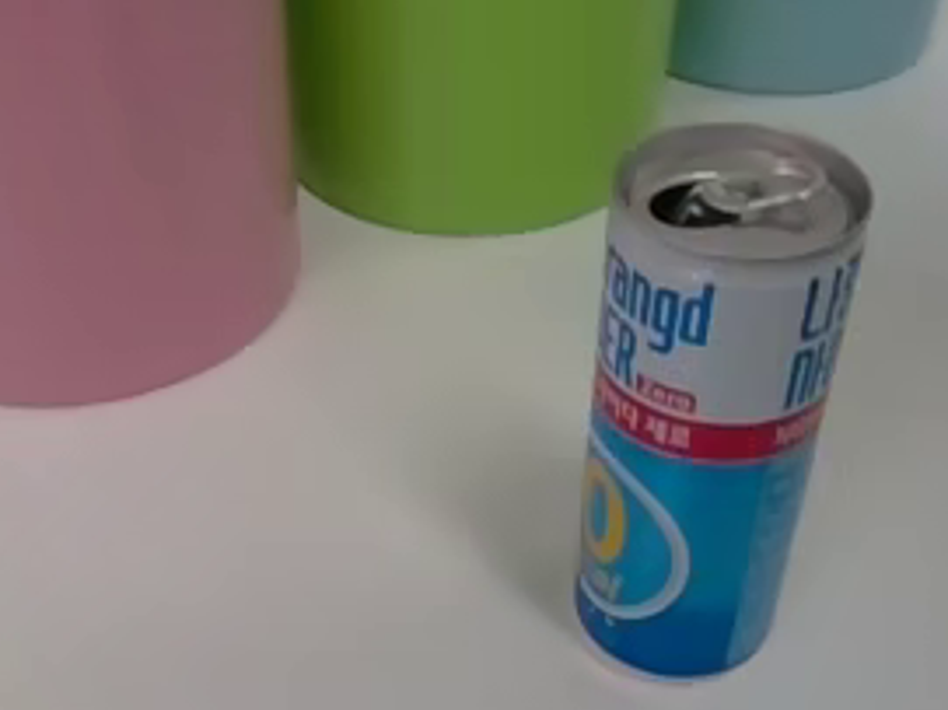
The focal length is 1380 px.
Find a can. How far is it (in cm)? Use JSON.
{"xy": [715, 400], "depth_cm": 28.6}
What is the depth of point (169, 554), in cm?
38.7
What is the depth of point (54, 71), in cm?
35.9
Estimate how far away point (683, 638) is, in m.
0.335
